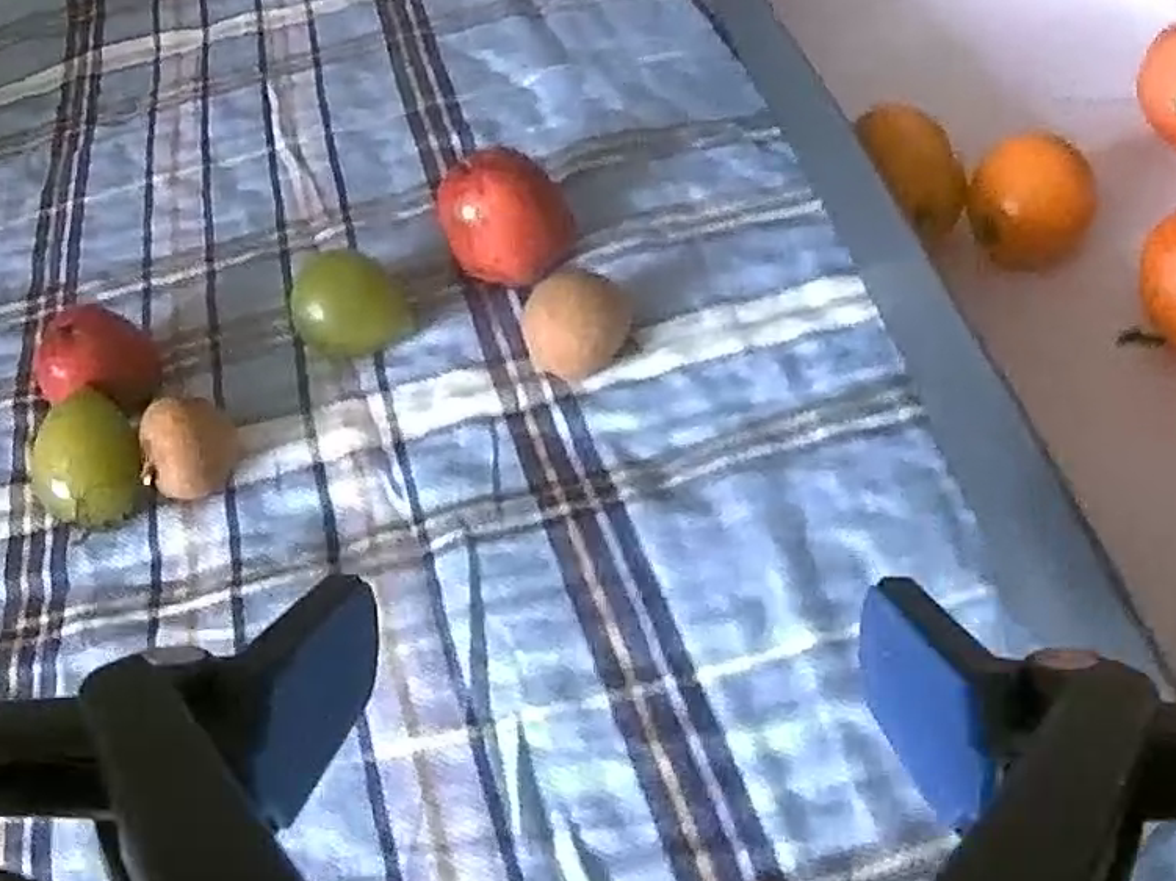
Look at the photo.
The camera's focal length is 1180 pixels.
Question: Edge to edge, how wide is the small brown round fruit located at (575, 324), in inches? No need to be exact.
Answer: 1 inch

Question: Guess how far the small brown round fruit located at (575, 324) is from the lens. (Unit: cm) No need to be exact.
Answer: 26 centimeters

